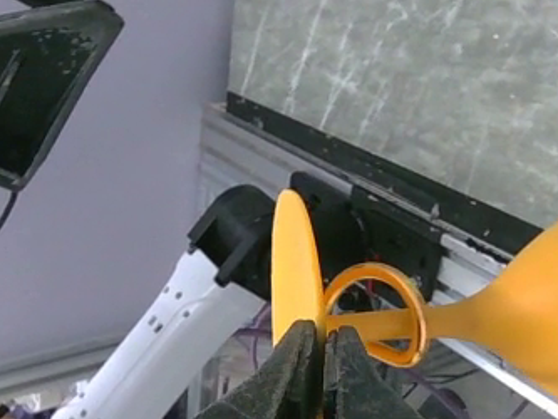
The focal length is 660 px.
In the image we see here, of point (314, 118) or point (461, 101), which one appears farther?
point (314, 118)

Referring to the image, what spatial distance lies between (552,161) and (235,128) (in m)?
0.403

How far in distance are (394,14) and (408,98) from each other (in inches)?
2.69

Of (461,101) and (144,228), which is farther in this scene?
(144,228)

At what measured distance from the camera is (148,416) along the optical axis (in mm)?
521

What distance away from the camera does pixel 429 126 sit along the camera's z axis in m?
0.522

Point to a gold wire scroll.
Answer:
(419, 317)

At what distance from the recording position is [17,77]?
0.256 metres

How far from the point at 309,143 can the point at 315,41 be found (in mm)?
100

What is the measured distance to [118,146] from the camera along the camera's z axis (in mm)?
764

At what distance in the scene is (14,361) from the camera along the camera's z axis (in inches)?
30.87

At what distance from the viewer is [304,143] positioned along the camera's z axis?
675 mm

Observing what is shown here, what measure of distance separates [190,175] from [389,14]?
36.5 cm

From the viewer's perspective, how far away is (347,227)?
0.574m

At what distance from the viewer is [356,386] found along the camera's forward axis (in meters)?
0.099

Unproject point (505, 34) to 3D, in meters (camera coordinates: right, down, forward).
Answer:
(0.158, -0.122, 0.454)

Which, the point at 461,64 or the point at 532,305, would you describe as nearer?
the point at 532,305

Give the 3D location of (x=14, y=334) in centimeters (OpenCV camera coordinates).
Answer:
(-29.8, 14.3, 77.1)
